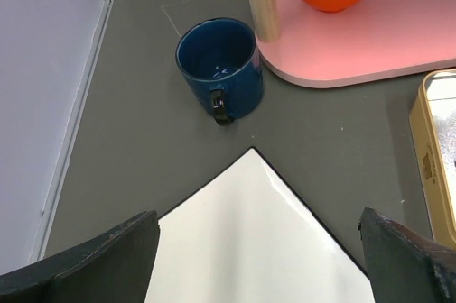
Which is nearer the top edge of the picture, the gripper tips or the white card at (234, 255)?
The gripper tips are nearer the top of the picture than the white card at (234, 255).

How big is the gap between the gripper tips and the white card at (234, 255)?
The gap is 219 mm.

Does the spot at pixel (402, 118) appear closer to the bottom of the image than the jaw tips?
No.

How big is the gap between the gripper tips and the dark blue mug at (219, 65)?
The gap is 334 mm.

